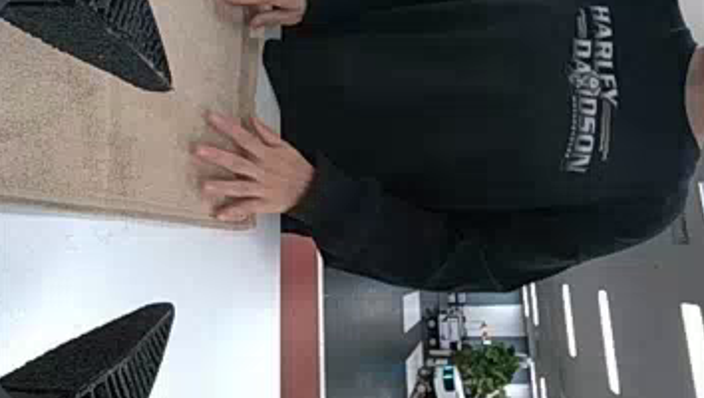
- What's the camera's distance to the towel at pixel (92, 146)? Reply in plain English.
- About 31 cm from the camera.
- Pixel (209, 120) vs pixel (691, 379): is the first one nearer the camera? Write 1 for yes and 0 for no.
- 1
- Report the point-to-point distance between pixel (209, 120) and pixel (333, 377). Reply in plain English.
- Estimated: 315 cm.
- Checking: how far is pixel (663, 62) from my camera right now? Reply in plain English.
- It's about 58 cm away.
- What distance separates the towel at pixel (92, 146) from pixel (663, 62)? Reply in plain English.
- Straight line: 68 cm.
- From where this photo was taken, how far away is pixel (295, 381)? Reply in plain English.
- The depth is 272 cm.
